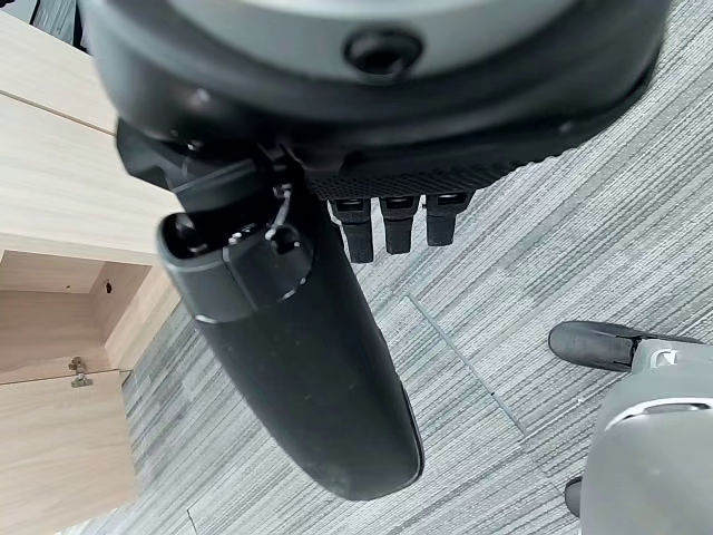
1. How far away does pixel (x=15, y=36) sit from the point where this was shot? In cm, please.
65.1 centimetres
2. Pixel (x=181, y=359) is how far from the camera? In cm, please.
109.9 centimetres
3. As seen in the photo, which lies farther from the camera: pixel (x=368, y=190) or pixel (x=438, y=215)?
Pixel (x=438, y=215)
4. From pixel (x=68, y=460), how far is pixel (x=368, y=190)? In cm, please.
133.4 centimetres
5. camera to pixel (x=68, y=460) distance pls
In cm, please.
96.8 centimetres
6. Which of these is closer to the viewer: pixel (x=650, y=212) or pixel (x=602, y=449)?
Pixel (x=602, y=449)
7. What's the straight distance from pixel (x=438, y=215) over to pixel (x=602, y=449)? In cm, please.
21.4 centimetres
